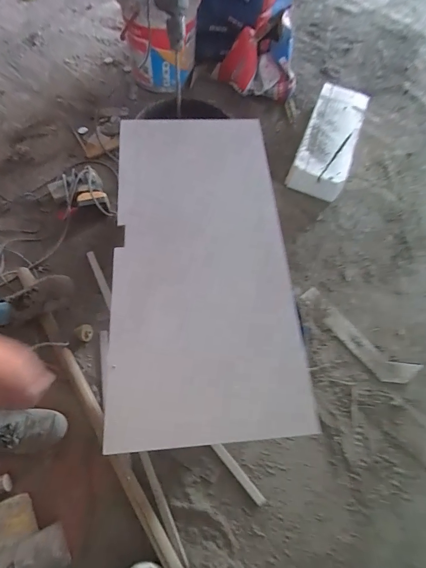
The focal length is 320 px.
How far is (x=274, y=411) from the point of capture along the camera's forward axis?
554 millimetres

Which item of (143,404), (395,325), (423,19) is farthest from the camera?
(423,19)

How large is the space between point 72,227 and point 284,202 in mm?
771

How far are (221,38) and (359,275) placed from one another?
114.1cm

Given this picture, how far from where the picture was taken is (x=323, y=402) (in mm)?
934

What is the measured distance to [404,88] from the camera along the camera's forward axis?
4.906 ft

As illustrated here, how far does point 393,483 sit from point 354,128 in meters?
1.24

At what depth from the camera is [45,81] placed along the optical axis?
1408 millimetres

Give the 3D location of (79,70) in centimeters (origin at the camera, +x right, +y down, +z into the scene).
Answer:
(-59.7, -95.1, 141.4)

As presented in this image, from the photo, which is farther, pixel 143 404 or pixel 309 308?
pixel 309 308

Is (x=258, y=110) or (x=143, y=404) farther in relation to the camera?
(x=258, y=110)

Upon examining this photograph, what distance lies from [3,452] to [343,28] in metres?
2.31

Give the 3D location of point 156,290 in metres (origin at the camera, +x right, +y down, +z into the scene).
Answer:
(-0.120, 0.013, 0.675)

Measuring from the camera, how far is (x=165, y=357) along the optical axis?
0.61m

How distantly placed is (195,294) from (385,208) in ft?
3.10

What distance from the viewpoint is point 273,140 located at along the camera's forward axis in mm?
1374

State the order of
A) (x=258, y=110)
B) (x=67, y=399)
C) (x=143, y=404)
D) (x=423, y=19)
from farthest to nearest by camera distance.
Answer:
1. (x=423, y=19)
2. (x=258, y=110)
3. (x=67, y=399)
4. (x=143, y=404)

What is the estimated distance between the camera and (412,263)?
1.13 meters

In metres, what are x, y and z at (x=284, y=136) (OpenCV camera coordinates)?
(0.305, -0.630, 1.356)

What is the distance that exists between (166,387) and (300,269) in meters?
0.69

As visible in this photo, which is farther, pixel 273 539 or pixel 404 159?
pixel 404 159

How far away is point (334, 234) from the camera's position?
1.17 metres

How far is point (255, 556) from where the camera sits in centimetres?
77.9
